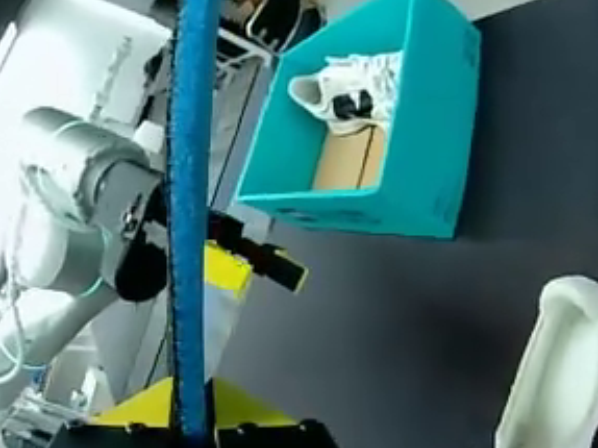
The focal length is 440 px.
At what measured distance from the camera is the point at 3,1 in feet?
11.734

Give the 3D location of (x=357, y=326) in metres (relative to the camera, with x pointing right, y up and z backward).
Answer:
(0.085, -0.140, -0.596)

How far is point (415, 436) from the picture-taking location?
1.445ft

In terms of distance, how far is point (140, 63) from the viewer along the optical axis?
4.347 meters

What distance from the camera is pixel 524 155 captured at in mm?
450

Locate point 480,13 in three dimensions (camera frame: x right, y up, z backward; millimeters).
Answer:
(831, 876, -1627)

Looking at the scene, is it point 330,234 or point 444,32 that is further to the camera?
point 330,234

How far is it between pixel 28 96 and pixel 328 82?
14.473 feet

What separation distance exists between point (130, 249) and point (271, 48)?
1403 millimetres

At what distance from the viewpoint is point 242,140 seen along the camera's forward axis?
1354mm

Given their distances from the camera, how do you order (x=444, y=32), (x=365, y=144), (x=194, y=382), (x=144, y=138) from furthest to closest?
(x=144, y=138)
(x=365, y=144)
(x=444, y=32)
(x=194, y=382)

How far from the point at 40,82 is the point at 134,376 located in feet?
12.783

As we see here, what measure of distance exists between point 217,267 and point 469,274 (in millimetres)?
317

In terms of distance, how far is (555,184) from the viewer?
40.7 cm

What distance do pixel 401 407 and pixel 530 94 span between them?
394 mm

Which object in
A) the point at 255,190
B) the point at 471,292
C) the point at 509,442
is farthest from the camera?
the point at 255,190

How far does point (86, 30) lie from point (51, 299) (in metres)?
4.630

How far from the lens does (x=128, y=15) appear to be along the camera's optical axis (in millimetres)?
4280

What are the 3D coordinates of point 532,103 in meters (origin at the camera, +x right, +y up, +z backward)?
(0.285, 0.137, -0.455)

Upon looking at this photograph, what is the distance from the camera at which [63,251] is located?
1.428 feet

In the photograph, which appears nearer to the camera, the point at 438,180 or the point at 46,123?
the point at 46,123

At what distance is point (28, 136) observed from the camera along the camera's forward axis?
41.7 cm

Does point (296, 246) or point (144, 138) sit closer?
point (296, 246)
